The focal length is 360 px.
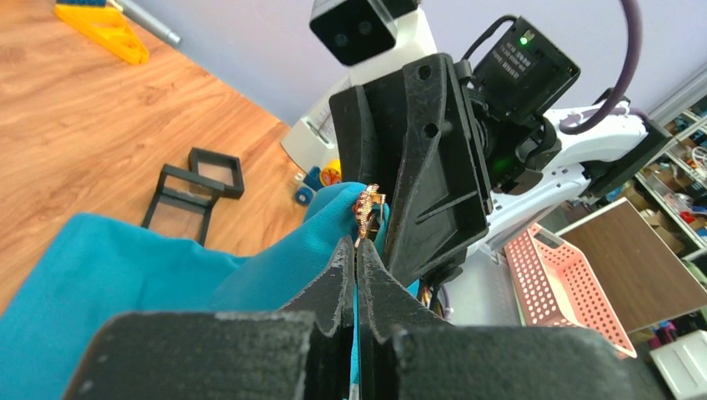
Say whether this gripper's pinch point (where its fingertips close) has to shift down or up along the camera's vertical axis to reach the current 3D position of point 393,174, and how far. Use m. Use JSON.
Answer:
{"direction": "up", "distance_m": 0.035}

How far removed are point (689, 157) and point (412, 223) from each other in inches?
206.34

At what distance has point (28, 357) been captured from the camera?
0.282 meters

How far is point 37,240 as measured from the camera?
341 mm

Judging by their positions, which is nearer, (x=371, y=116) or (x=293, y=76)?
(x=371, y=116)

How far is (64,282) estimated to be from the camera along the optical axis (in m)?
0.327

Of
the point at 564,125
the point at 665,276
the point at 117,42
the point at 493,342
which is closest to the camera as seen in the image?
the point at 493,342

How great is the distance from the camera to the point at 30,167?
381 mm

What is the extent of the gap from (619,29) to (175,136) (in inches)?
28.68

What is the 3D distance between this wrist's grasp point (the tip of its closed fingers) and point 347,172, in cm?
6.7

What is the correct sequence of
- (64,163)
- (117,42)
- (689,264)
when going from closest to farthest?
1. (64,163)
2. (117,42)
3. (689,264)

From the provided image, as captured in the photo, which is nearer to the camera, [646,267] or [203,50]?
[203,50]

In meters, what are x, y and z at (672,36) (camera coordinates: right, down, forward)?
(0.506, -0.271, 0.578)

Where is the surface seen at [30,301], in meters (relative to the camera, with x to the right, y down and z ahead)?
(-0.281, 0.083, 0.304)

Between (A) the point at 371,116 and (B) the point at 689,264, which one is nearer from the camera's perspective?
(A) the point at 371,116

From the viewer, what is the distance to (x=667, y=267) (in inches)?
111.19

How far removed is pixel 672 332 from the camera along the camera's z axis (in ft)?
10.270

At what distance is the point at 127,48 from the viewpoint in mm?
575

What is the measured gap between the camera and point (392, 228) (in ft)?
0.529

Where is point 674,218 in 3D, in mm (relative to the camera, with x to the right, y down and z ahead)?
(3277, 158, 3709)

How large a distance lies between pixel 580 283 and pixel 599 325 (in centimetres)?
10.5

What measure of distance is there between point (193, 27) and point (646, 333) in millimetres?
4091

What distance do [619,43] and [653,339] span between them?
3694 mm

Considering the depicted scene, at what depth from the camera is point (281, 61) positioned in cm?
71.8

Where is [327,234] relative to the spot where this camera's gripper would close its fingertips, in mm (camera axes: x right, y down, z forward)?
(-14, -3, 19)

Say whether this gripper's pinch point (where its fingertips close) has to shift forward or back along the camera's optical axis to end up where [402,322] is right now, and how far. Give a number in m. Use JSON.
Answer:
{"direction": "back", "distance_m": 0.079}

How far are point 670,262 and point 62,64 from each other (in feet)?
12.357
